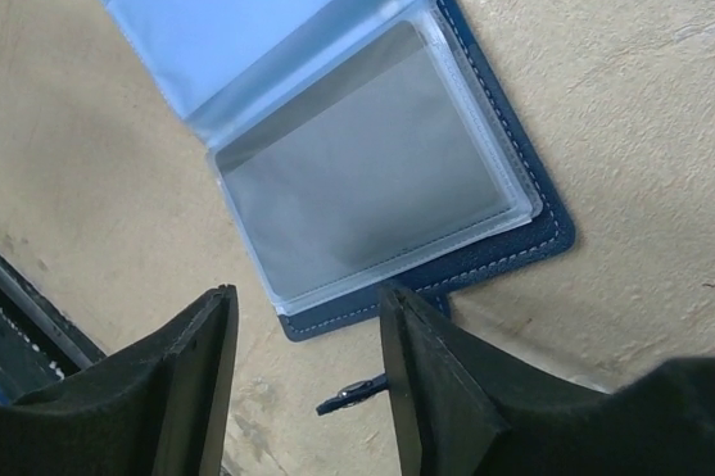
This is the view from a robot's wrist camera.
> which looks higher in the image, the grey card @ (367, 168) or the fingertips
the grey card @ (367, 168)
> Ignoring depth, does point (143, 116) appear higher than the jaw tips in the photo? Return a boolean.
true
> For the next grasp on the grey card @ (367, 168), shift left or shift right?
right
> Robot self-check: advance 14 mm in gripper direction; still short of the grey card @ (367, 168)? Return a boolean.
true
